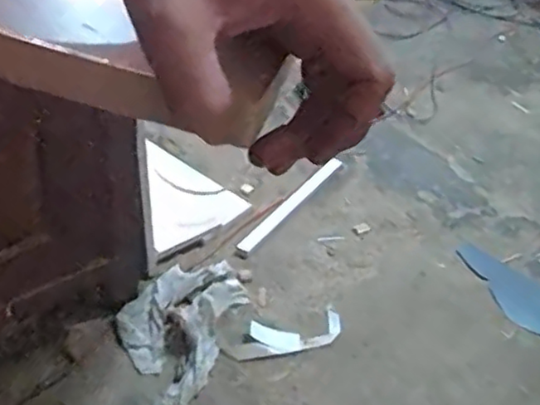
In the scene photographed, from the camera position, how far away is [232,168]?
1564mm

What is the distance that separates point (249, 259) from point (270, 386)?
31.0cm

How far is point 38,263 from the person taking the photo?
106.7 centimetres

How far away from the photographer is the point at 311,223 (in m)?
1.490

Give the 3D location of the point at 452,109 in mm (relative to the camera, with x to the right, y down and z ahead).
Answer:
(586, -297, 2030)

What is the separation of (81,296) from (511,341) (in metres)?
0.830

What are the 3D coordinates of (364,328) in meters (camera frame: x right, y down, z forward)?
(0.185, 0.246, 1.245)

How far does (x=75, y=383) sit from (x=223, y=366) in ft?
0.819

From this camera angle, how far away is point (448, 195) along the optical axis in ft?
5.287

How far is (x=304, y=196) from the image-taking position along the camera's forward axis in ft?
4.967

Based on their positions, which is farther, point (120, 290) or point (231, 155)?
point (231, 155)

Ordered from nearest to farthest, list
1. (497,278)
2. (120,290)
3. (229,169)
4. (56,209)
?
(56,209), (120,290), (497,278), (229,169)

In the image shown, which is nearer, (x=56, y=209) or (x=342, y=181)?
(x=56, y=209)

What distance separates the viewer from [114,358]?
1.125 m

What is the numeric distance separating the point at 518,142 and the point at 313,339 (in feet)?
3.386

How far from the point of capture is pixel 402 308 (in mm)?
1297

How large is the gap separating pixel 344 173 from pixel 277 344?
57.3 cm

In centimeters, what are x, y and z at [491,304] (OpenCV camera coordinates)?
(46.4, 21.5, 132.5)

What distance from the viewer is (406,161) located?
173.9 cm

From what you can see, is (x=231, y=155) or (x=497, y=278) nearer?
(x=497, y=278)

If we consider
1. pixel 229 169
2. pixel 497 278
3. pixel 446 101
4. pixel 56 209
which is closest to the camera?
pixel 56 209

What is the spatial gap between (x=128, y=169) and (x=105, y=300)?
266mm

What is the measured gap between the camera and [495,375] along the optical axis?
1.182 m
